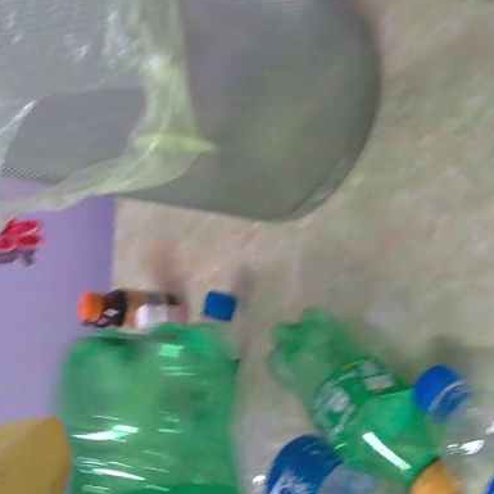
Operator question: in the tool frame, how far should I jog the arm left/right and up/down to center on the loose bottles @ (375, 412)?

3.8 cm right, then 14.1 cm down.

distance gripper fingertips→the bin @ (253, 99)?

Approx. 26.2 cm.

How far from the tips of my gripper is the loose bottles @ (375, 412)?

Approx. 21.2 cm.

